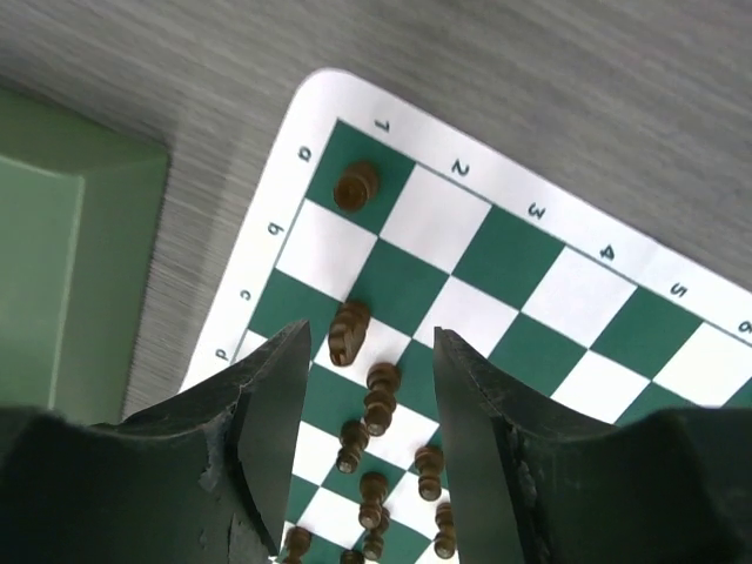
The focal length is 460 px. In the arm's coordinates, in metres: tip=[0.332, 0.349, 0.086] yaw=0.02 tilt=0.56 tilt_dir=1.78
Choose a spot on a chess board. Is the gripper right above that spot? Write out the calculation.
Chess board: pixel (468, 246)
Going straight down, the gripper lands at: (388, 275)
Gap right in the picture: about 0.034 m
Gap up in the picture: about 0.015 m
Picture right, in the arm's axes = (cos(yaw), sin(yaw)) = (cos(0.02), sin(0.02)) = (1.000, 0.020)
Picture up, in the arm's axes = (-sin(yaw), cos(yaw)) = (-0.020, 1.000)
Move = gap right * picture right + gap up * picture up = 0.034 * (1.000, 0.020) + 0.015 * (-0.020, 1.000) = (0.034, 0.016) m
Target = tip + move = (0.332, 0.349) + (0.034, 0.016) = (0.366, 0.365) m
Length of the move = sqrt(0.034^2 + 0.016^2) = 0.038 m
Lined up (within 0.02 m)? 0.038 >= 0.02, so no
